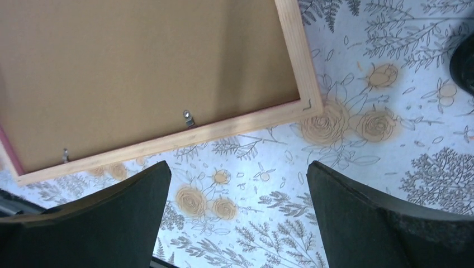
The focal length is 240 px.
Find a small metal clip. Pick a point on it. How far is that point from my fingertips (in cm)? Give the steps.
Where the fingertips would meet: pixel (238, 166), depth ≈ 14.9 cm
Small metal clip: pixel (188, 117), depth ≈ 23.7 cm
Forward = object depth - fingertip depth = 23.7 - 14.9 = 8.8 cm
Right of the fingertips ≈ -4.9 cm
Down from the fingertips ≈ -3.7 cm
Straight-line distance = √(forward² + right² + down²) = √(8.8² + (-4.9)² + (-3.7)²) = 10.7 cm
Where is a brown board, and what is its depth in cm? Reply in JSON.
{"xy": [114, 63], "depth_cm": 24.9}
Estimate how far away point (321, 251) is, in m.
0.244
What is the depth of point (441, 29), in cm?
16.5
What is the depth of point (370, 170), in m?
0.207
